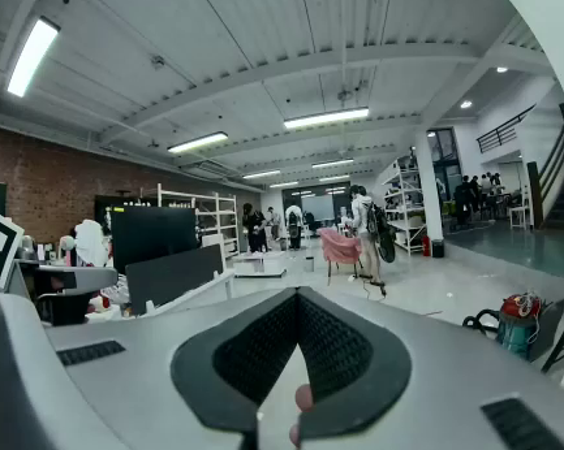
Query: How far is the point at 201,130 from the point at 218,169 (m)?
Result: Somewhere around 1.68 metres.
Query: How far is the point at 413,132 from the point at 154,178 (m)?
Result: Somewhere around 6.11 metres.
Query: How far is the point at 266,155 from the point at 354,111 (m)?
Result: Somewhere around 2.99 metres.
Query: What's the depth of the point at 154,178 in this frame (m)?
Result: Close to 4.18 metres.
Query: Tell me which of the point at 413,132 and the point at 218,169 is more distant from the lens.
Result: I think the point at 218,169.
Query: Depth estimate for the point at 354,111, please. [m]
Result: Estimated at 2.17 metres.
Query: depth check: the point at 266,155 vs the point at 223,77, which is farther
Result: Probably the point at 266,155.
